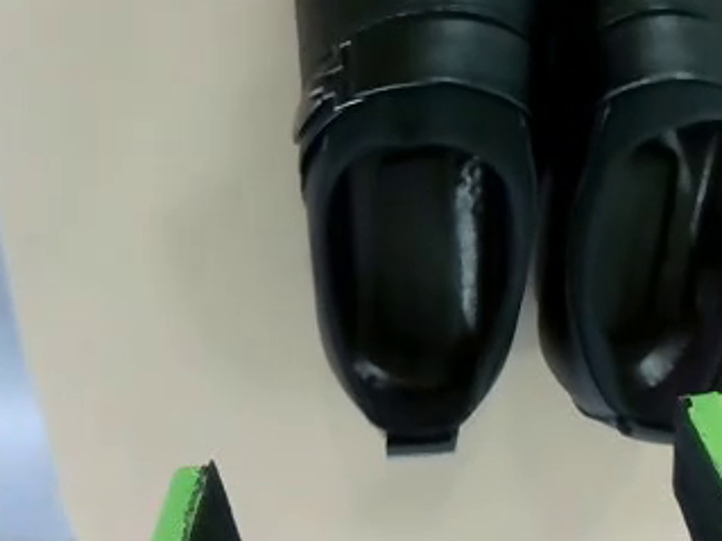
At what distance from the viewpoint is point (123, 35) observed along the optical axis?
0.306m

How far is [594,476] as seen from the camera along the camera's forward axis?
369 millimetres

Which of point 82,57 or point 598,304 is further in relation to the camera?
point 82,57

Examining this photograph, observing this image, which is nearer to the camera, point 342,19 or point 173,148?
point 342,19

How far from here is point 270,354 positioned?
1.165 ft

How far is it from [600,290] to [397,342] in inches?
2.72

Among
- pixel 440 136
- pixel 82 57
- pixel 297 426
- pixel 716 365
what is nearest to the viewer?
pixel 440 136

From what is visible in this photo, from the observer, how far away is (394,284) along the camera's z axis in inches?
10.26

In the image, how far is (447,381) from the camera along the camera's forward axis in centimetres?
27.0

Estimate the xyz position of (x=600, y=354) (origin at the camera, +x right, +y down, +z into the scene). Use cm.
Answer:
(7.9, 2.7, 25.9)

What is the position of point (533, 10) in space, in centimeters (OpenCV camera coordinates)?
(5.3, -7.9, 23.8)

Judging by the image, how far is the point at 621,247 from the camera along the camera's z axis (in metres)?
0.267

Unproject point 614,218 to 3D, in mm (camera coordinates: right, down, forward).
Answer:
(81, -16, 251)

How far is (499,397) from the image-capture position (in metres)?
0.355

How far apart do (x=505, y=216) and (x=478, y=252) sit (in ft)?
0.065

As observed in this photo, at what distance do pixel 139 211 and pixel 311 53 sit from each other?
11.5cm

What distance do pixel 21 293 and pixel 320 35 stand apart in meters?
0.192

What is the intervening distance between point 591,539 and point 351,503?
12.2 centimetres

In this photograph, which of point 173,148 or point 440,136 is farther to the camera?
point 173,148

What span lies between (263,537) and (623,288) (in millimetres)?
225

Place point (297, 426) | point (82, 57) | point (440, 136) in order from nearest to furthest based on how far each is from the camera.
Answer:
point (440, 136), point (82, 57), point (297, 426)

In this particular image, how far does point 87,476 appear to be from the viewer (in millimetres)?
391

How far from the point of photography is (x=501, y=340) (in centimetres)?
26.2
